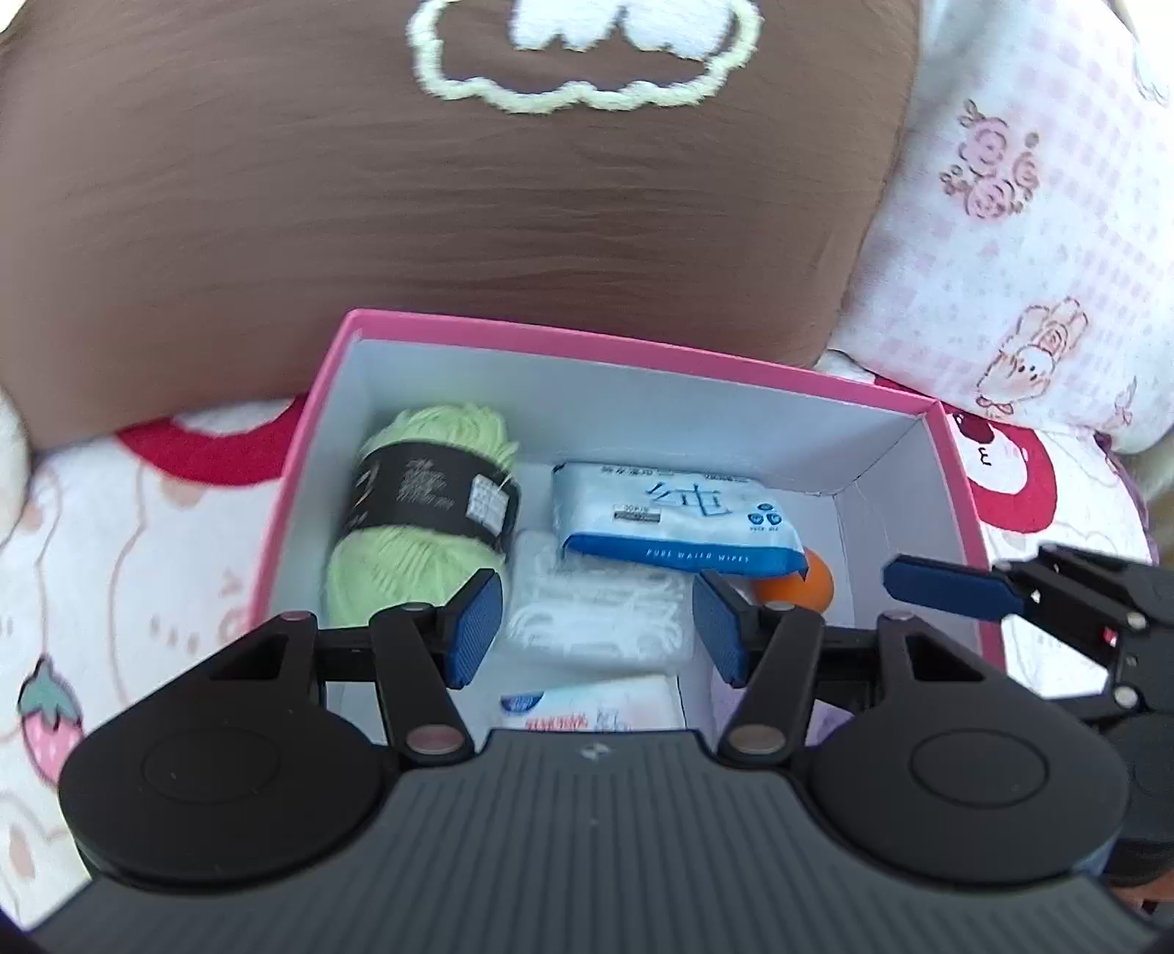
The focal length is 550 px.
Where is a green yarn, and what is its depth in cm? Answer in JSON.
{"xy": [381, 568], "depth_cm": 18.7}
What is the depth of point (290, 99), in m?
0.18
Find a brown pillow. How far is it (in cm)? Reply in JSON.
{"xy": [218, 177], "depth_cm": 18.9}
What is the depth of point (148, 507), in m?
0.24
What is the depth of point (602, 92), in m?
0.20
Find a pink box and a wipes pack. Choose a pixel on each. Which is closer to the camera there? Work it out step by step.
Pink box: at (866, 468), depth ~ 29.3 cm
Wipes pack: at (642, 514), depth ~ 23.9 cm
Comparison: 23.9 < 29.3
Closer to the camera: wipes pack
